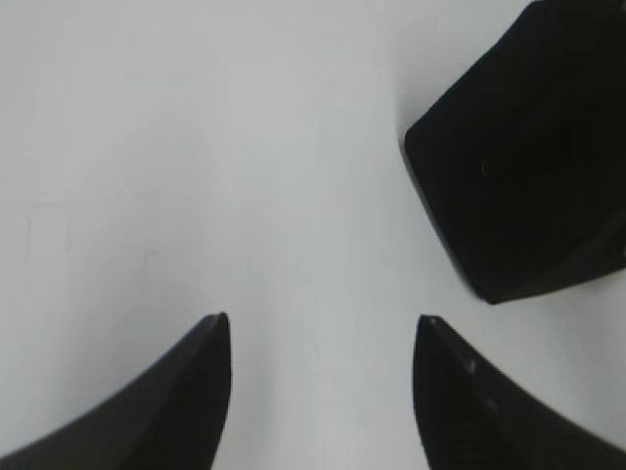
Depth of point (517, 402) from the viewer? (in millimeters) Answer in a sentence. -> Point (517, 402) sits about 80 millimetres away.
What's the range from the camera to point (135, 129)? (in millimeters) Tell me briefly. -> Estimated at 392 millimetres.
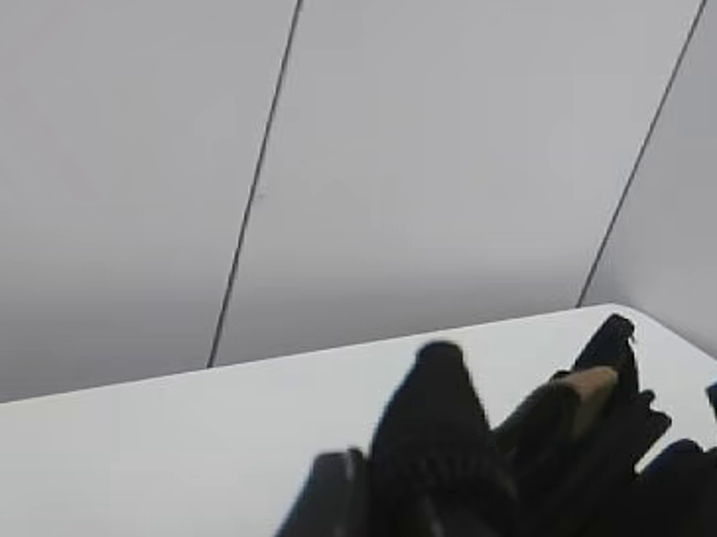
Depth of point (182, 526) from the viewer? (in millimeters) Answer in a sentence. -> Point (182, 526) sits about 464 millimetres away.
What's the range from the camera to point (371, 73)? (in millimeters) Tell me briefly. -> Estimated at 669 millimetres.
